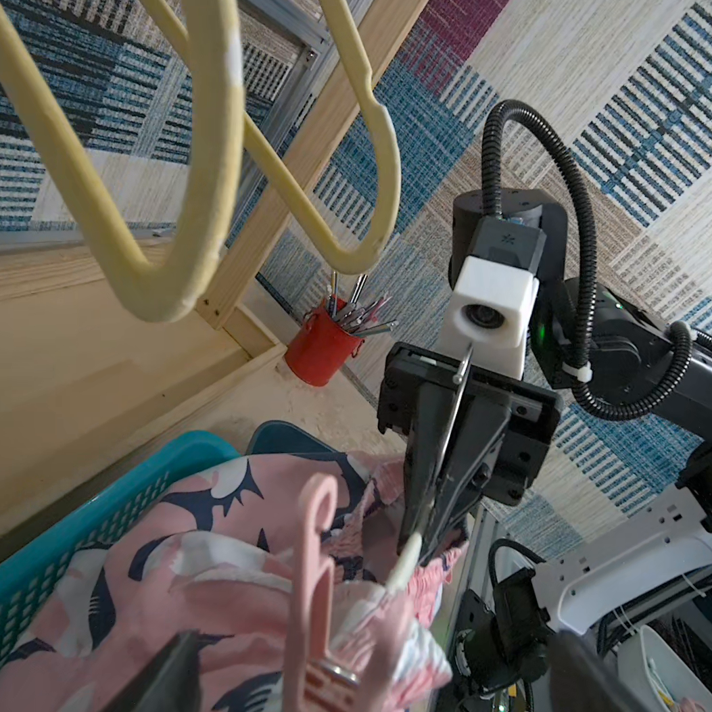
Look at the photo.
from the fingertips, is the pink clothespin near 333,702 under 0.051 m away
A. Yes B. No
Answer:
A
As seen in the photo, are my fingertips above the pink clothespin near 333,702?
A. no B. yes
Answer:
B
